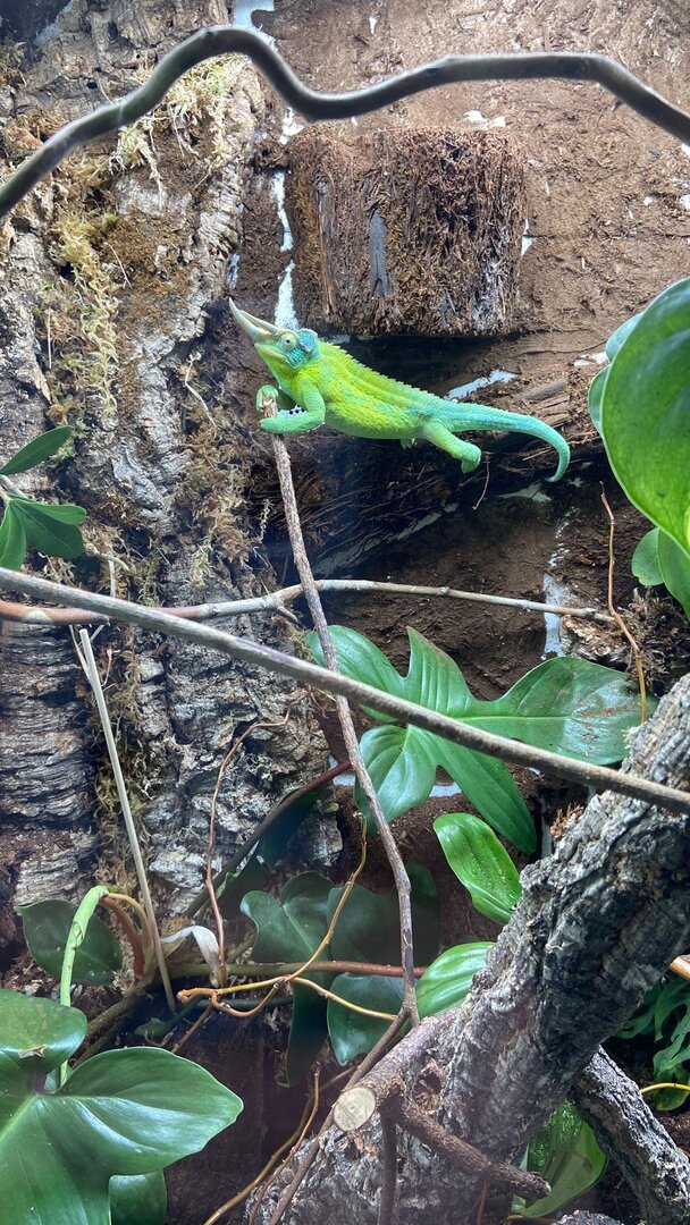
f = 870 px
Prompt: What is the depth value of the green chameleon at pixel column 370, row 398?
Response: 66.5 centimetres.

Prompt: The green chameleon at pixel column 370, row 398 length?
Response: I'd guess 27.0 centimetres.

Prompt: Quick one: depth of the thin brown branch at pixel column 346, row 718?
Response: Estimated at 54.1 centimetres.

